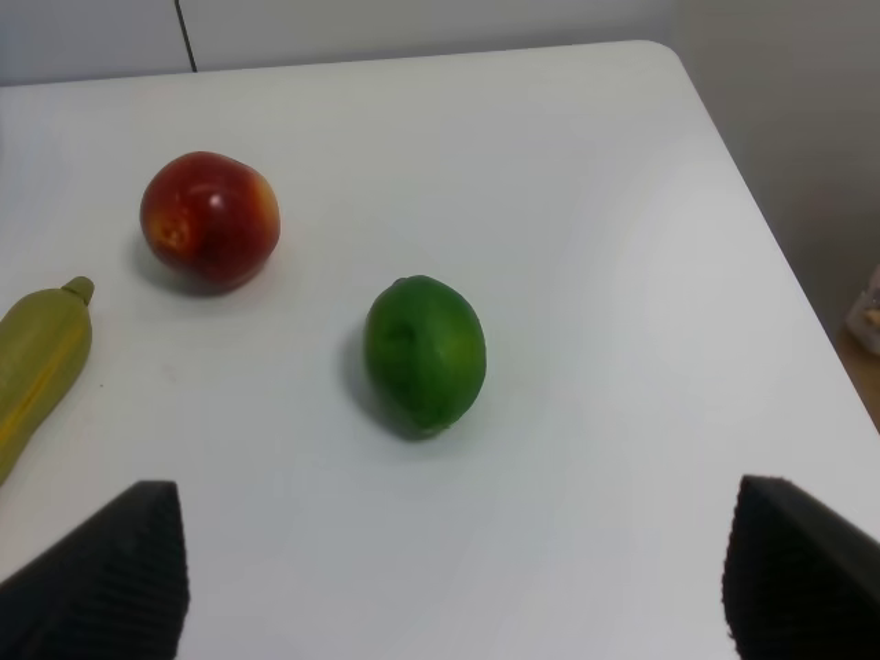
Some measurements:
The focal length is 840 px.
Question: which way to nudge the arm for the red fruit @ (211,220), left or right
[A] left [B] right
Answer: A

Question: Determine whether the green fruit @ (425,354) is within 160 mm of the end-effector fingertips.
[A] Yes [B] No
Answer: B

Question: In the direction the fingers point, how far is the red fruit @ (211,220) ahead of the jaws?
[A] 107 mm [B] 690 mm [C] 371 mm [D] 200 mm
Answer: C

